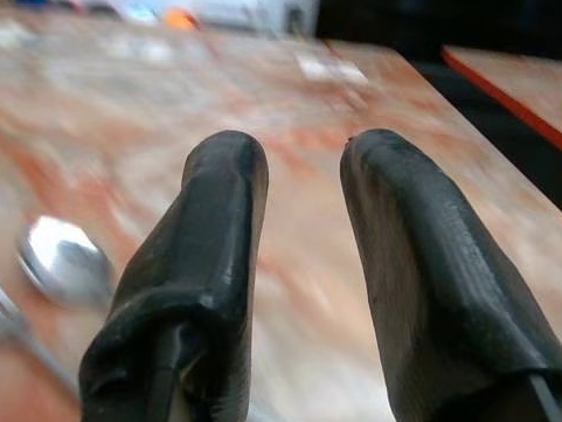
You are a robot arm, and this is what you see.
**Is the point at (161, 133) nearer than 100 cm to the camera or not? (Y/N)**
Y

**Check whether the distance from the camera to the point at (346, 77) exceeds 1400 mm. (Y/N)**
N

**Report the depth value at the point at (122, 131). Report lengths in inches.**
17.8 in

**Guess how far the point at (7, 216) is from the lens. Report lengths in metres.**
0.316 m

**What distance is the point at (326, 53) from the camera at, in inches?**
34.1 in

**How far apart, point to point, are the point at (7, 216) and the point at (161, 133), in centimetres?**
17.7 cm

